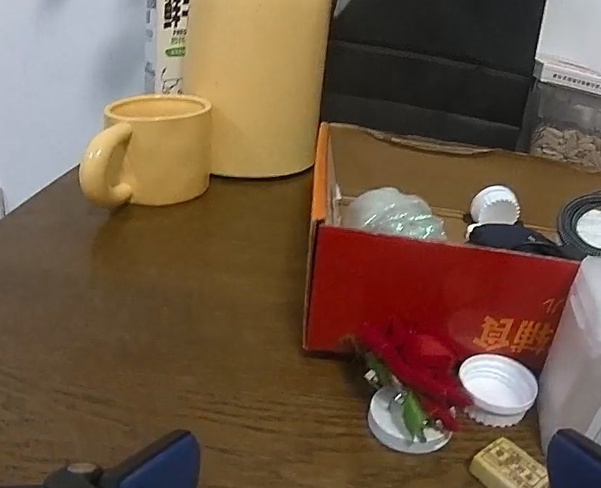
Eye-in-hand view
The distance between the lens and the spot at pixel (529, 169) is 45.6 centimeters.
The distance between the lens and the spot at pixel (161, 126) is 42.7 centimeters.
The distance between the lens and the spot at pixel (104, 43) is 76.2 centimeters.
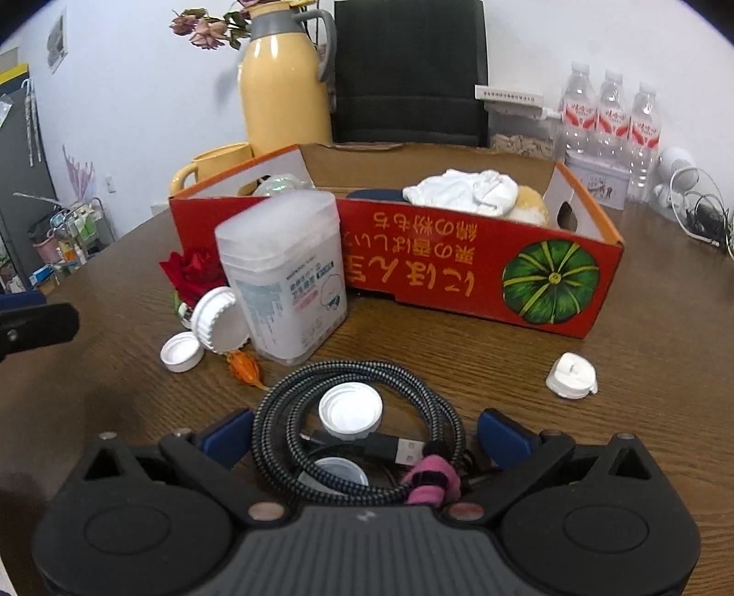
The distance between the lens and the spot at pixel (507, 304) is 19.8 centimeters.
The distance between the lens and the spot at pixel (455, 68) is 39.2 centimeters.
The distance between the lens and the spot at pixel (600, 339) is 19.5 centimeters.
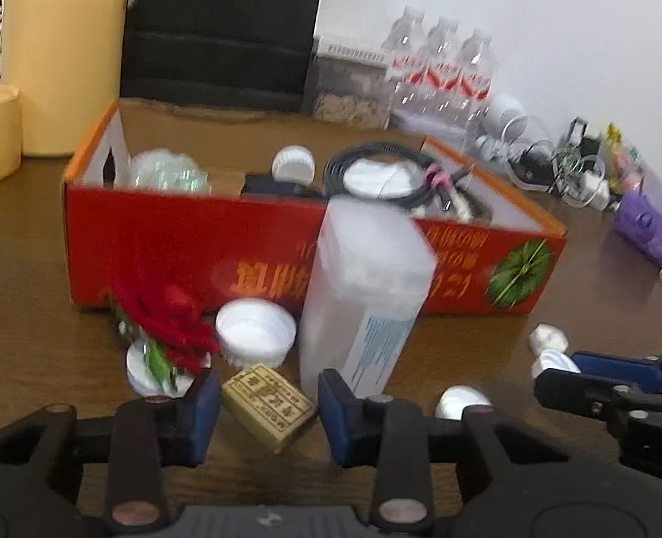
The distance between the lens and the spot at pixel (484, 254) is 28.4 centimeters.
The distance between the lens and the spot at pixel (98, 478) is 14.8 centimeters.
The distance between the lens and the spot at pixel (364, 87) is 57.4 centimeters.
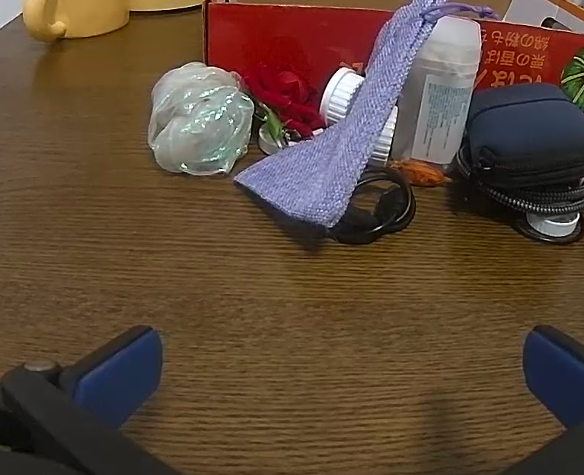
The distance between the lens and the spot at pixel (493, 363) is 22.2 centimeters.
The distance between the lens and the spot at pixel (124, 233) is 28.4 centimeters.
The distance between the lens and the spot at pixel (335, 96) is 34.4 centimeters.
